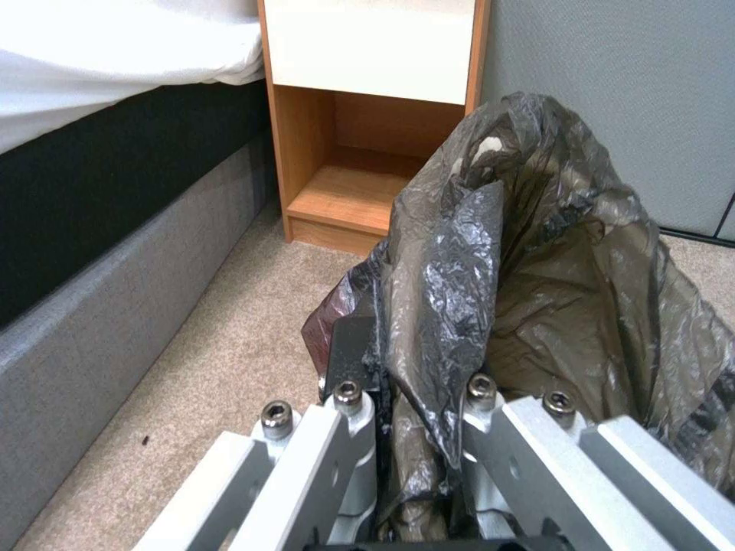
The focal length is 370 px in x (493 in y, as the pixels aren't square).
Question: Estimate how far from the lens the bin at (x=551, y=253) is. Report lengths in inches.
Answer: ~7.2 inches

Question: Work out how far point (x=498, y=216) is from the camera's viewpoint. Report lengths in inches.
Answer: ~5.1 inches

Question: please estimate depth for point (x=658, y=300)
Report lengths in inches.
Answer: ~7.0 inches

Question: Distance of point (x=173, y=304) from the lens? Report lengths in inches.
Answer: ~26.6 inches

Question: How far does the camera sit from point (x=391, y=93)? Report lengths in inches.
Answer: ~27.1 inches

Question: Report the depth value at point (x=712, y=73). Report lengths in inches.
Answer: ~27.7 inches

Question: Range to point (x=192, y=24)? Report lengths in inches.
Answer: ~21.7 inches

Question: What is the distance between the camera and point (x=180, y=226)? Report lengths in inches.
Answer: ~26.1 inches

